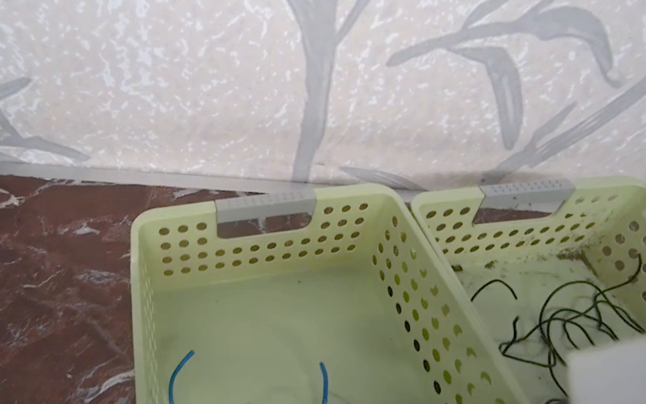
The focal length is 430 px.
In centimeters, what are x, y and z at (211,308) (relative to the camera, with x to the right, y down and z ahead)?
(-9.3, 8.3, 34.8)

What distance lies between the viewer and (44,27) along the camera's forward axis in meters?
0.34

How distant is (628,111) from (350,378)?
1.223 ft

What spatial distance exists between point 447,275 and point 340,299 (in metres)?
0.10

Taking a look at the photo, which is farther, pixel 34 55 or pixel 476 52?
pixel 476 52

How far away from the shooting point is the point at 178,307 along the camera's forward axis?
1.112ft

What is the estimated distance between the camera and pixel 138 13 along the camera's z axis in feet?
1.15

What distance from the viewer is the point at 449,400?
1.046 ft

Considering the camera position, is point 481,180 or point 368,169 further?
point 481,180

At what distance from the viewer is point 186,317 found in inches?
13.22

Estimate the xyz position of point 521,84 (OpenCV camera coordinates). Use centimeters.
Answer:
(17.4, -10.3, 46.7)

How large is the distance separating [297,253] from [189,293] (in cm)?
9.8

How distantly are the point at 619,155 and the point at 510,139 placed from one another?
4.64 inches

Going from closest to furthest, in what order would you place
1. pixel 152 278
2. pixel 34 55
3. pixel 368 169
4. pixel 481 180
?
1. pixel 152 278
2. pixel 34 55
3. pixel 368 169
4. pixel 481 180

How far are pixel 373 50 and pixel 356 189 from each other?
5.25 inches

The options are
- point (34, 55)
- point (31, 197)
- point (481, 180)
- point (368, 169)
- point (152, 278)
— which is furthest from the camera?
point (481, 180)

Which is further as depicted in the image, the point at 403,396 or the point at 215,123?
the point at 215,123

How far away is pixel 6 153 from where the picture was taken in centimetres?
42.0

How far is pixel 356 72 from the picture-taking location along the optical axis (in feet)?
1.41

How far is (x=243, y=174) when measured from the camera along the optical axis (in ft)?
1.61

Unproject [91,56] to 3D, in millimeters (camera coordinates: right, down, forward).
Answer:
(-215, -129, 366)

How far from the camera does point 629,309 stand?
450 mm

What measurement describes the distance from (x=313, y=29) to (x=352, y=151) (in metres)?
0.14
